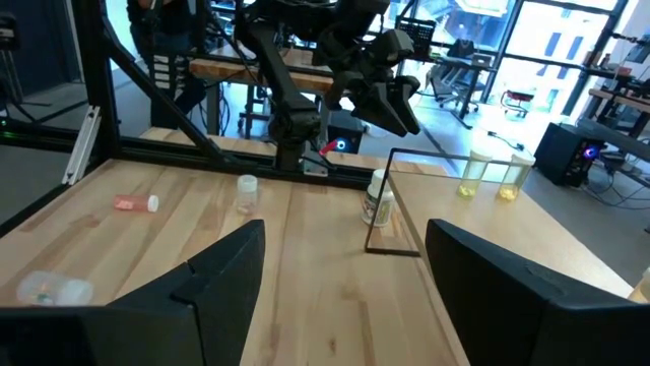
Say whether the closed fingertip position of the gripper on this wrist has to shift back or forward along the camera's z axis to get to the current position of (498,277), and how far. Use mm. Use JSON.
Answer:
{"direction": "back", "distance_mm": 35}

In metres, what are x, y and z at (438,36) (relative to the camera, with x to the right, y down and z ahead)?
(1.544, -1.928, 4.405)

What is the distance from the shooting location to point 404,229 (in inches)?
23.37

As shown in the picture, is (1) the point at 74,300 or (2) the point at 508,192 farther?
(2) the point at 508,192

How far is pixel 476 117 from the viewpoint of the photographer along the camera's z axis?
14.695ft

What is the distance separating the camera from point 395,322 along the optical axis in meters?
0.409

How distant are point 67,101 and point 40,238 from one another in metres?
3.276

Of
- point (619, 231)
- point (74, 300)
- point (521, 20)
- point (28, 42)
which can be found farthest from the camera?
point (521, 20)

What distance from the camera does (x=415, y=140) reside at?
3.374 metres

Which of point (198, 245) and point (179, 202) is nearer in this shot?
point (198, 245)

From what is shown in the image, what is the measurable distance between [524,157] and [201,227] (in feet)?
1.530

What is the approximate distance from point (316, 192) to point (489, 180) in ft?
1.052

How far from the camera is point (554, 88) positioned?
4404 mm

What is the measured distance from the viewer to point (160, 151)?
68.4 cm

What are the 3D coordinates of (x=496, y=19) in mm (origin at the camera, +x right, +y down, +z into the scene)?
(2293, -2119, 4332)

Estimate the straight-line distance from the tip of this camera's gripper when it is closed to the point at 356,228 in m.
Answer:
0.472

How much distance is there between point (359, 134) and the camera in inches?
82.24

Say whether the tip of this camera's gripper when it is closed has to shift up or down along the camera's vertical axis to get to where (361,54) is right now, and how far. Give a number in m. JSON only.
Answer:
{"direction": "up", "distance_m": 0.199}

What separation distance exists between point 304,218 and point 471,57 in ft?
14.819

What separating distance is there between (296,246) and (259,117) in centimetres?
243.2

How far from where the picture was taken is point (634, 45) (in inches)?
126.57

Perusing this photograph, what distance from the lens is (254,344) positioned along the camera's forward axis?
358 mm

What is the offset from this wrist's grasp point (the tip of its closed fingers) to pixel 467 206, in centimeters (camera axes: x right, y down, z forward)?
(16.4, 1.4, 28.9)

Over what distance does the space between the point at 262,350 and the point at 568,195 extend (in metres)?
3.232

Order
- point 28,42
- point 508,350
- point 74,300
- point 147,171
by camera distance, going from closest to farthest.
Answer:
point 508,350, point 74,300, point 147,171, point 28,42

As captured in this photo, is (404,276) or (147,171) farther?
(147,171)

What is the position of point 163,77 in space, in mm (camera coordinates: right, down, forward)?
(-790, -502, 1617)
